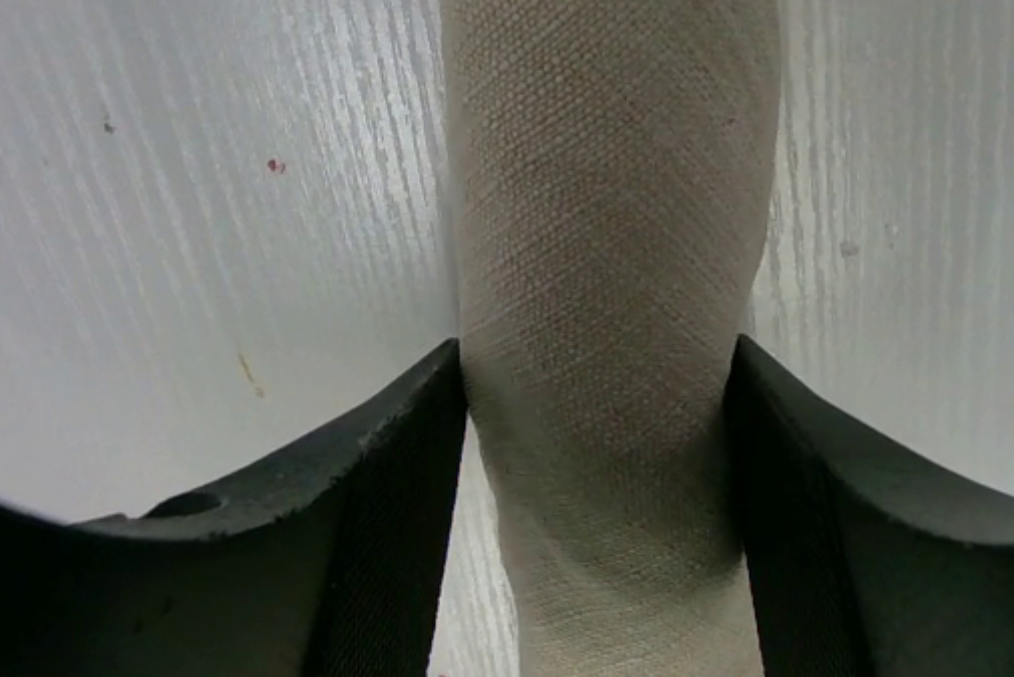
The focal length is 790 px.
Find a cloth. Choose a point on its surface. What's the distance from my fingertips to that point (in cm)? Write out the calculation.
Where the fingertips would meet: pixel (590, 337), depth ≈ 14.9 cm
Cloth: pixel (613, 39), depth ≈ 10.5 cm
Forward = object depth - fingertip depth = 10.5 - 14.9 = -4.4 cm
Right of the fingertips ≈ 0.4 cm
Down from the fingertips ≈ -4.5 cm
Total distance = sqrt(forward^2 + right^2 + down^2) = sqrt((-4.4)^2 + 0.4^2 + (-4.5)^2) = 6.3 cm
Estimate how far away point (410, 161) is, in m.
0.14
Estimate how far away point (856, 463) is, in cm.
8.5
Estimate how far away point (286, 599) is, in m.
0.06
